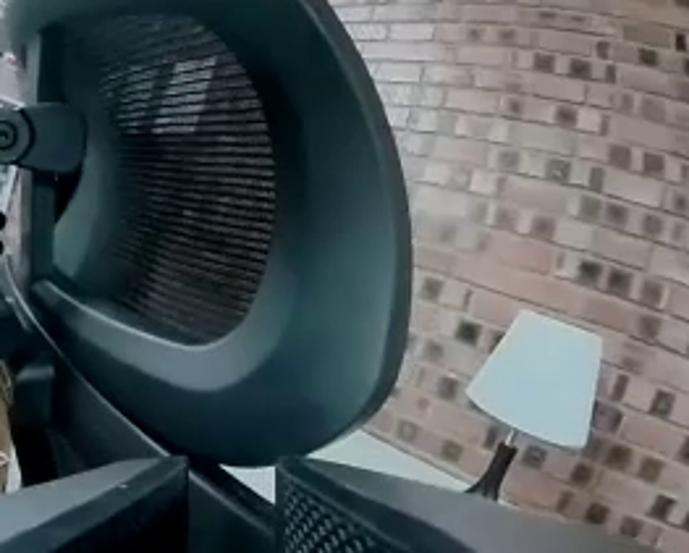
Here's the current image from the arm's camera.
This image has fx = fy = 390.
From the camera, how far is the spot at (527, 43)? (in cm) Close to 80.4cm.
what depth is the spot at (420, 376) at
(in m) Estimated at 0.836m.
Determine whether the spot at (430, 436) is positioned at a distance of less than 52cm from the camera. Nope.
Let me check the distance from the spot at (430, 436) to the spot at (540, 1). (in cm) I get 98.3cm.
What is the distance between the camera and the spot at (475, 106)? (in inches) I'd estimate 33.1in.
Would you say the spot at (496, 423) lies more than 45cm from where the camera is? Yep.
